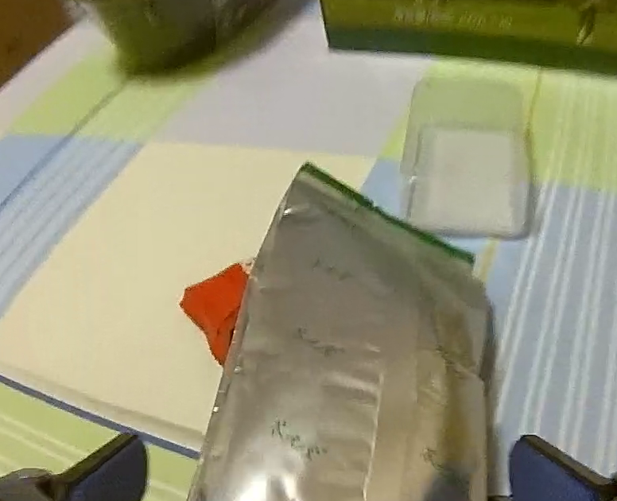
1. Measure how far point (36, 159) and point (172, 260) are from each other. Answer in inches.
6.4 in
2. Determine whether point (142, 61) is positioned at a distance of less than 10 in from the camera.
Nope
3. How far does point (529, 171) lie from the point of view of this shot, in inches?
10.9 in
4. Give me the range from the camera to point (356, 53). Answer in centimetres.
38.3 cm
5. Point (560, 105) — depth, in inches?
12.3 in
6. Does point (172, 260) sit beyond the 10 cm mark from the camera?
Yep
